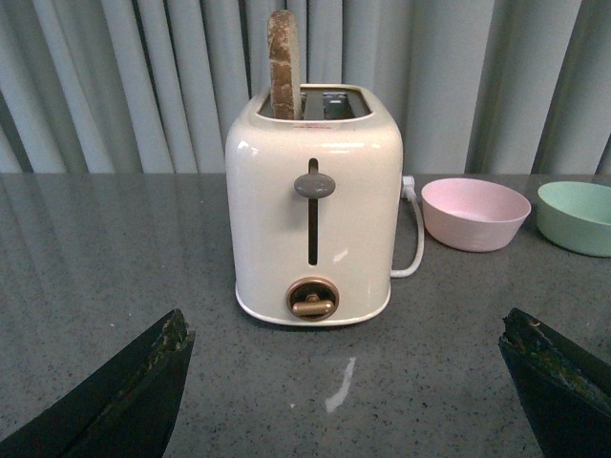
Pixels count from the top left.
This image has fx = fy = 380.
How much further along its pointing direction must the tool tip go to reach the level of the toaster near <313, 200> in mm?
134 millimeters
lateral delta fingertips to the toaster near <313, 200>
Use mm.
left by 3 millimeters
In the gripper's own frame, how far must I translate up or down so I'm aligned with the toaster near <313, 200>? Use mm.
down by 29 millimeters
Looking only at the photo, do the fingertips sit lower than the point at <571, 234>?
yes
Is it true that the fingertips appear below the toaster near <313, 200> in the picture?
yes
